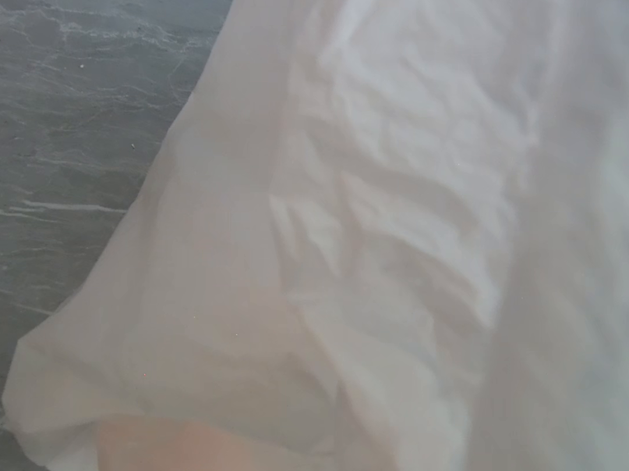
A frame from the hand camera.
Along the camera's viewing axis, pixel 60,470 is 0.216 m out.
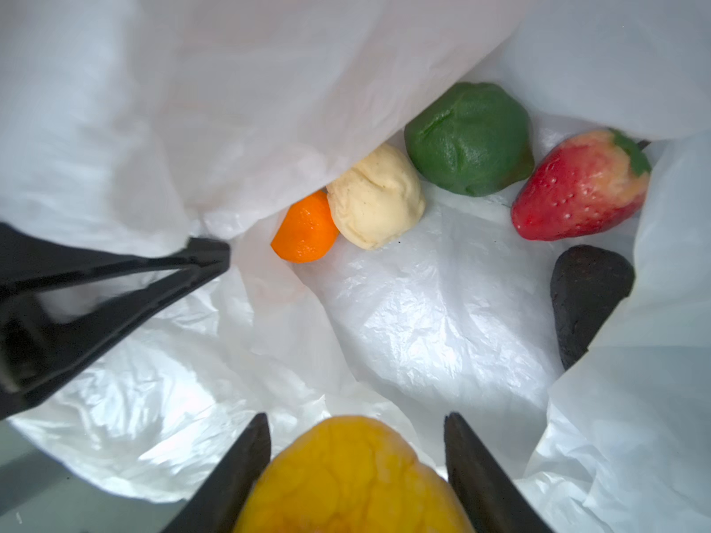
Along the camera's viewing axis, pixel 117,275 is 0.095 m out.
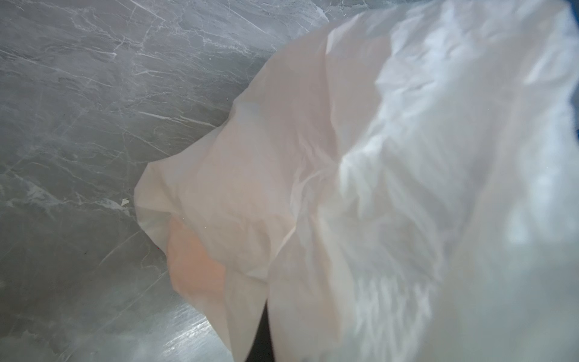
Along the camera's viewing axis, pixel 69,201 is 0.193 m out.
